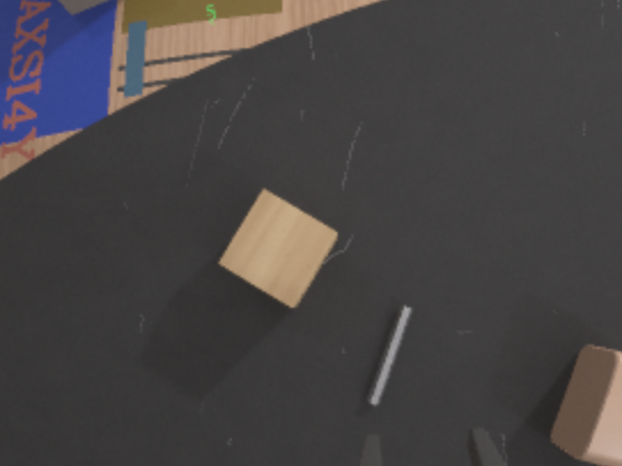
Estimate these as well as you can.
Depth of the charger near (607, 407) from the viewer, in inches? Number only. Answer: 6.2
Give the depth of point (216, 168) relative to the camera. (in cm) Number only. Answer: 20.2
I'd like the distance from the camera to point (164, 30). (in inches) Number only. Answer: 8.3
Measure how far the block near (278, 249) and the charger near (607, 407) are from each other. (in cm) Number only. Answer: 13.4
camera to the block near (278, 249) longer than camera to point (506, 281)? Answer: nope
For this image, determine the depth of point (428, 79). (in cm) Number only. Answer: 20.5
